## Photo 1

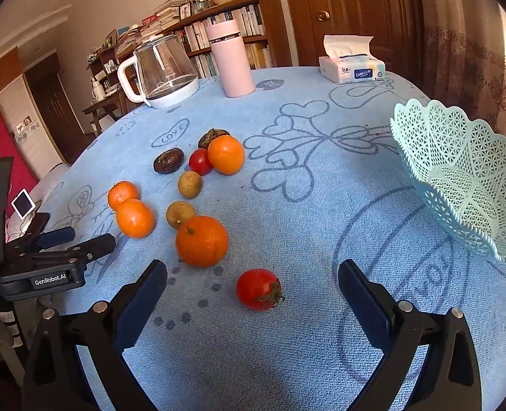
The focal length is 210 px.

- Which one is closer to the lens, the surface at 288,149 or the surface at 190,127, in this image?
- The surface at 288,149.
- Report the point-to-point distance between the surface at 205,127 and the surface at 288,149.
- 154mm.
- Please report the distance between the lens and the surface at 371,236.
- 140mm.
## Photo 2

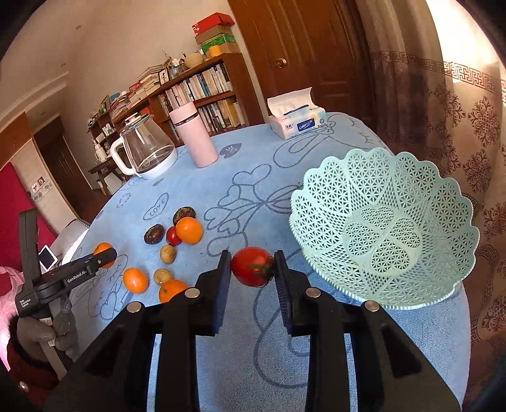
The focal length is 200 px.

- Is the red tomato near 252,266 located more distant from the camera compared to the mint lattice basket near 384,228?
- No.
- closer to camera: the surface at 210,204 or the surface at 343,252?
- The surface at 343,252.
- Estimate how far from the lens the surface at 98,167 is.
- 1976mm.
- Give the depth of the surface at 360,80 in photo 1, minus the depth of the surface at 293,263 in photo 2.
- 135mm.
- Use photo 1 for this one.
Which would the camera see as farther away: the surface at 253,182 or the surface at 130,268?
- The surface at 253,182.
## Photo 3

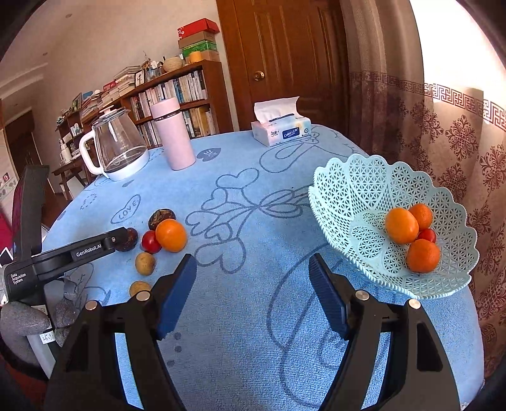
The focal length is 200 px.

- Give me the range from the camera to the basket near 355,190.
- 231mm.
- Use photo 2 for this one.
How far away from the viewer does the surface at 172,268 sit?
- 253mm.
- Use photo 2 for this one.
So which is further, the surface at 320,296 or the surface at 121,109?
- The surface at 121,109.
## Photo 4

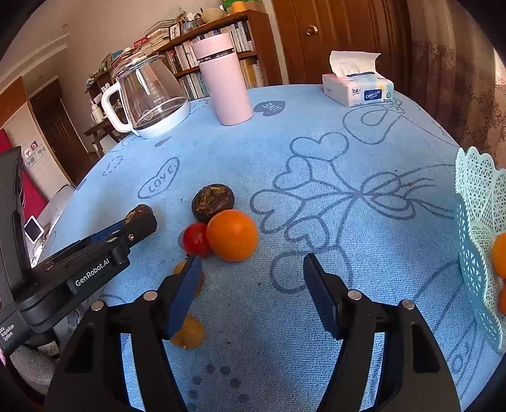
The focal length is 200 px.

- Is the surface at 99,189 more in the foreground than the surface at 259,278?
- No.
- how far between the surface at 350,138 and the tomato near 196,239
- 216mm.
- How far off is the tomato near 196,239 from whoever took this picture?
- 145mm.
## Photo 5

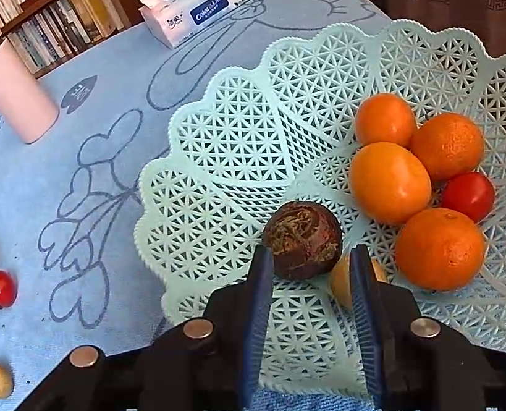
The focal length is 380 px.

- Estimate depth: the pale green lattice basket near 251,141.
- 227mm.
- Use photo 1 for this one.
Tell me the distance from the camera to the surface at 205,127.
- 312mm.
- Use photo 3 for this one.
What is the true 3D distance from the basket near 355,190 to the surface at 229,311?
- 209mm.
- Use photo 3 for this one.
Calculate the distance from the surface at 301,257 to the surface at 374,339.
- 145mm.
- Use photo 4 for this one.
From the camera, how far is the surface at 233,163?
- 234mm.
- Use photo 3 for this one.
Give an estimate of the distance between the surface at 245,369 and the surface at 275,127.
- 431mm.
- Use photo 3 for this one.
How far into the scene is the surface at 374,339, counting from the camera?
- 46mm.
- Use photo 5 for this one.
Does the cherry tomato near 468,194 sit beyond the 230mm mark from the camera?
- No.
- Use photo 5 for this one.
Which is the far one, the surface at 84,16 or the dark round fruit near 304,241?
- The surface at 84,16.
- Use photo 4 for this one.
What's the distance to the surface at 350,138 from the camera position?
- 218mm.
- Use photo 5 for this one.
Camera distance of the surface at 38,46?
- 1225mm.
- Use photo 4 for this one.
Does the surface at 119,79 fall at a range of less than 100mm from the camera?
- No.
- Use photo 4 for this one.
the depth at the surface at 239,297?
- 128mm.
